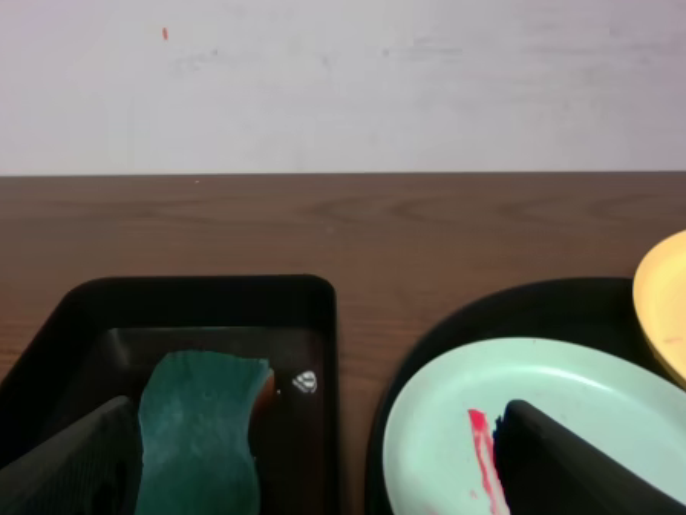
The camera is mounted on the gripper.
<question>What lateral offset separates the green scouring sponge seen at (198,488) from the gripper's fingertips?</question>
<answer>Probably 5.4cm to the left.</answer>
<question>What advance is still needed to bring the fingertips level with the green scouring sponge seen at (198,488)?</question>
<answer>I'd say 8.5cm.</answer>
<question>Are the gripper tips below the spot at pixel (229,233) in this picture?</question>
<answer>Yes.</answer>
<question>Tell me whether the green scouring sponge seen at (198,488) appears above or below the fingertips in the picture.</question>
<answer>The green scouring sponge seen at (198,488) appears below the fingertips in the picture.</answer>
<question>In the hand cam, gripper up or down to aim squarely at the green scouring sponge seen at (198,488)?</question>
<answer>It's down.</answer>
